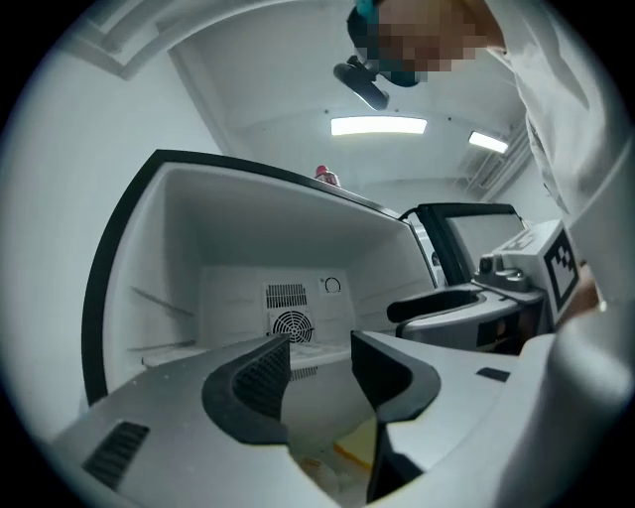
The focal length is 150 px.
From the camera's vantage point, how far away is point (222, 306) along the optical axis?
24.3cm

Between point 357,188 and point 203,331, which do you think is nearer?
point 203,331

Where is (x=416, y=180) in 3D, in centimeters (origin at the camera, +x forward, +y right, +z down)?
(310.0, 235.8, -180.7)

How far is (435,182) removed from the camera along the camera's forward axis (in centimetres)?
306.7

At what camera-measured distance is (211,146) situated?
3.608ft

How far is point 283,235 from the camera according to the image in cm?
22.9

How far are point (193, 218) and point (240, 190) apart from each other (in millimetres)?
75

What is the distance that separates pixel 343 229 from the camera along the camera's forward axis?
0.244 m

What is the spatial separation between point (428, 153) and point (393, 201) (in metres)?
1.339

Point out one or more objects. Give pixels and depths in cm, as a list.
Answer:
- round fan grille (290, 326): 27.9 cm

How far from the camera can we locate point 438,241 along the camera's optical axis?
9.01 inches

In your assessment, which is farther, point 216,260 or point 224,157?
point 216,260

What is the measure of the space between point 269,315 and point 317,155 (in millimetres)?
2827

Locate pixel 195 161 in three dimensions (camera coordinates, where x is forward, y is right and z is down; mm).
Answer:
(109, -122, -91)

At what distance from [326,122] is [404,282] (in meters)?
2.610

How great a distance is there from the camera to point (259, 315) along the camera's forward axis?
0.881 ft

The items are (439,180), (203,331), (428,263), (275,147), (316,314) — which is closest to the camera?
(203,331)

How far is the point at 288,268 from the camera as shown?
0.343 m
